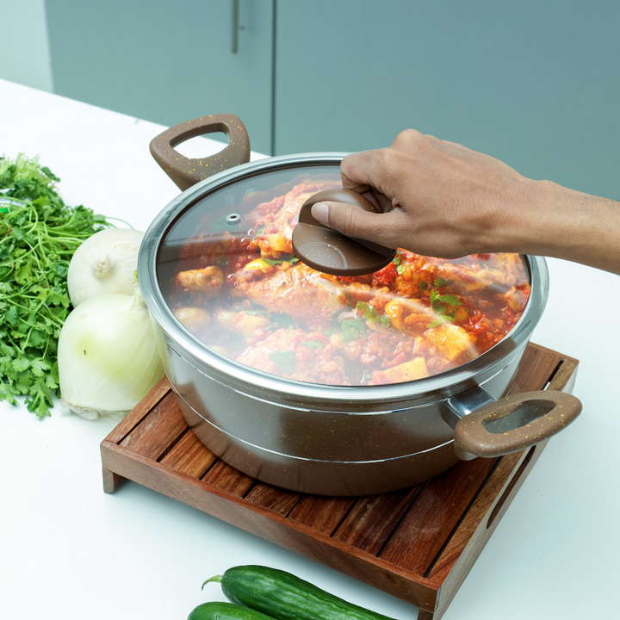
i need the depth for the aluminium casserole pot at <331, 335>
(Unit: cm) 63.4 cm
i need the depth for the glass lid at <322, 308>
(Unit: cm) 64.7 cm
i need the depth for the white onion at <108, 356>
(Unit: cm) 73.7 cm
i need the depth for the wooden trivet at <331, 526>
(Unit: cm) 65.7 cm
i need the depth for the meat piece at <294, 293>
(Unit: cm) 65.5 cm
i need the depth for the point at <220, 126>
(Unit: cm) 78.0 cm
